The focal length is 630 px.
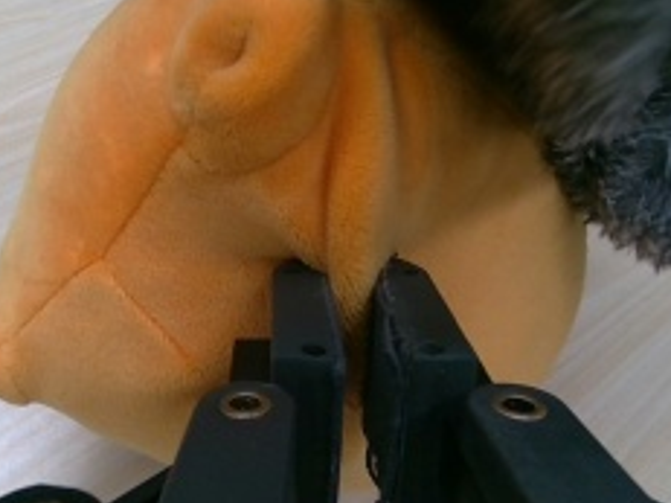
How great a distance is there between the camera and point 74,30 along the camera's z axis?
285 millimetres

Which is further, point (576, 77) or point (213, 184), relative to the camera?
point (576, 77)

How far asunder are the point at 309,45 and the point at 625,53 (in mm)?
57

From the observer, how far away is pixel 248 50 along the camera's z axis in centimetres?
8.4

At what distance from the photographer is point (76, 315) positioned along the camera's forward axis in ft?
0.347

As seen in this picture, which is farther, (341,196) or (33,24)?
(33,24)

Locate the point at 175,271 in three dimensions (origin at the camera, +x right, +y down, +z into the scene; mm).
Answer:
(-26, 3, 100)

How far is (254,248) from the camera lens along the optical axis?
0.326ft

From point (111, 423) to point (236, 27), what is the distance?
0.254ft

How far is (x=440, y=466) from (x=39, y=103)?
23.8cm

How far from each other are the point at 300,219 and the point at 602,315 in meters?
0.178

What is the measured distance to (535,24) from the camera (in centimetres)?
11.4

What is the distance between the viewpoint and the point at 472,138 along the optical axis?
4.78 inches

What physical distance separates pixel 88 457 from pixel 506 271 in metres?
0.129

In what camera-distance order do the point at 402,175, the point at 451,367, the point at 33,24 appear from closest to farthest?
the point at 451,367, the point at 402,175, the point at 33,24

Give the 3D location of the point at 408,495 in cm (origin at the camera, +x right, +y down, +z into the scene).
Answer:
(0.9, 3.2, 8.1)

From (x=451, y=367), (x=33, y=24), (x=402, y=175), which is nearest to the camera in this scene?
(x=451, y=367)

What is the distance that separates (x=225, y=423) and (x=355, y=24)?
5.9cm

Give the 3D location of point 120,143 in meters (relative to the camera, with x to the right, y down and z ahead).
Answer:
(-0.033, -0.016, 0.094)

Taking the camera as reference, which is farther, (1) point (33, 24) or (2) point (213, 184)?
(1) point (33, 24)

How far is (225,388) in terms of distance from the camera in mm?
75

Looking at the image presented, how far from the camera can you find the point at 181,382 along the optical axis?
0.104 m

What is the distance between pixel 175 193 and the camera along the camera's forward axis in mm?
95
